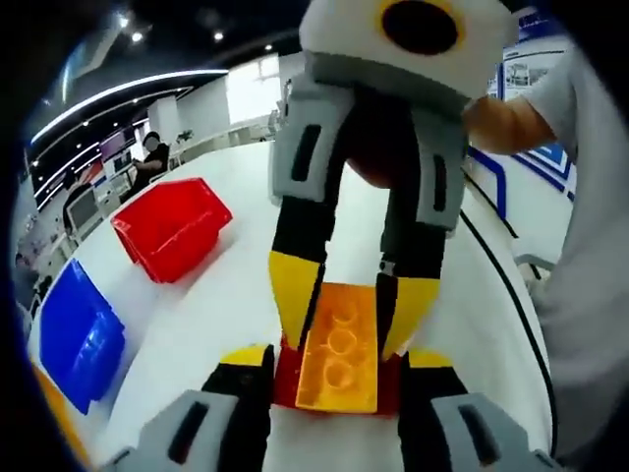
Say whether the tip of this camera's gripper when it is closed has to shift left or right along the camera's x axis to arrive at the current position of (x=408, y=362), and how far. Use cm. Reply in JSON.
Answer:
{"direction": "right", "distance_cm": 3.9}

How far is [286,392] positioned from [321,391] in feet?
0.079

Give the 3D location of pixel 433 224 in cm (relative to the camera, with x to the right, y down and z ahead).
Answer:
(4.3, -1.2, 7.7)

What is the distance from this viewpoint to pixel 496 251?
7.28 inches

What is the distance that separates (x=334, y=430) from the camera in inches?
3.31

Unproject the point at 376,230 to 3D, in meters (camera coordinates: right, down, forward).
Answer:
(0.052, -0.025, 0.224)

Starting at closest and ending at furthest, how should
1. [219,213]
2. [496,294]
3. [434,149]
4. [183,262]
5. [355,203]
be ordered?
[434,149], [496,294], [183,262], [219,213], [355,203]

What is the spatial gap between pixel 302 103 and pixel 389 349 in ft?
0.375

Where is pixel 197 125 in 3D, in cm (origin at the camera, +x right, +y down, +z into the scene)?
(-346.4, -335.7, 381.5)

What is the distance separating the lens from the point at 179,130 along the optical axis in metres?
3.734

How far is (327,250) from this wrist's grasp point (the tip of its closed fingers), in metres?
0.095

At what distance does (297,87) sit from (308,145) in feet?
0.103

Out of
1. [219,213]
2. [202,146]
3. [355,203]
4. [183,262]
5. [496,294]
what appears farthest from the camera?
[202,146]

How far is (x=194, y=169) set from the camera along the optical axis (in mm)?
619

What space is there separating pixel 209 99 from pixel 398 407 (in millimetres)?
6003

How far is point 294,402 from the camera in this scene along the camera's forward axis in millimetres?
80

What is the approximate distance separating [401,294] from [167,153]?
2.595 metres

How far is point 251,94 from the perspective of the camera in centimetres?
353.8

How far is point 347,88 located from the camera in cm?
6.9

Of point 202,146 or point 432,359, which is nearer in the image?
point 432,359

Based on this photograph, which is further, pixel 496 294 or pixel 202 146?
pixel 202 146

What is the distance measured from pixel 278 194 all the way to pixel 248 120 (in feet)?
17.493

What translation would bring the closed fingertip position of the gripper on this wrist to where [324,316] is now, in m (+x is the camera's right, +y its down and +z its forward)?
(0.000, -0.022, -0.032)

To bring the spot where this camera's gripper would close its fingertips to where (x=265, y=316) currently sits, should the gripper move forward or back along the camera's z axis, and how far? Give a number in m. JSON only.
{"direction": "forward", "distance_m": 0.024}

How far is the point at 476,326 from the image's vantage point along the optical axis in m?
0.123

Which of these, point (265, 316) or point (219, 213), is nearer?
point (265, 316)

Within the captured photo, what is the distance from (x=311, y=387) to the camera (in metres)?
0.073
